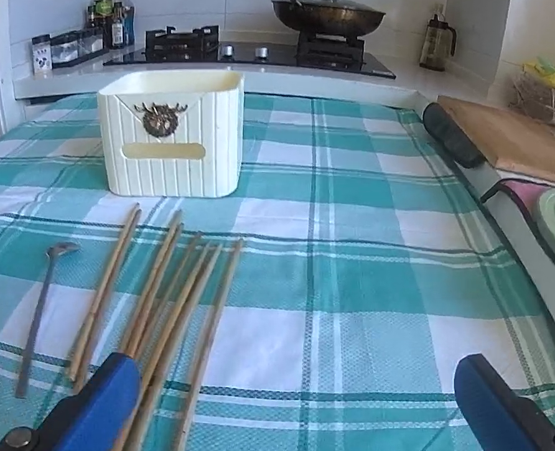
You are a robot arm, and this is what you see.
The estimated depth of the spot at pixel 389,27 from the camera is 46.5 inches.
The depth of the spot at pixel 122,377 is 3.8 inches.
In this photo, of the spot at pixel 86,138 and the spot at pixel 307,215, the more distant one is the spot at pixel 86,138.
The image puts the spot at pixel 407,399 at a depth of 8.9 inches.
